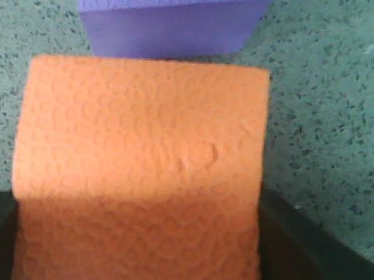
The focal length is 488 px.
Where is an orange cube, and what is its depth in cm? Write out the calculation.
Location: (142, 193)
Endpoints: (12, 188), (258, 201)
Size in the image = sqrt((258 - 12)**2 + (201 - 188)**2) = 246 px
Physical size ~ 5.4 cm
Depth = focal length * physical size / size in the image = 488 * 5.4 / 246 = 10.7 cm
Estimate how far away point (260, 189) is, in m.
0.110
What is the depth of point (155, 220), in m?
0.105
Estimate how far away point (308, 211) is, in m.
0.194
